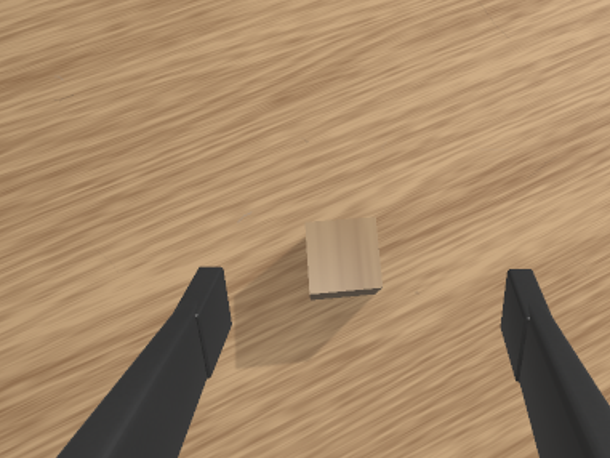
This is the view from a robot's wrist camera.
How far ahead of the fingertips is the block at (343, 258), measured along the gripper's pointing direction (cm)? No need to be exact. 6 cm
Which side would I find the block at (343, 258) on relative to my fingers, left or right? left
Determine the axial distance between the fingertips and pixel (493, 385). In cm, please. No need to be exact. 6 cm
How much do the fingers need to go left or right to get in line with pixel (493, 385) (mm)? right by 54 mm
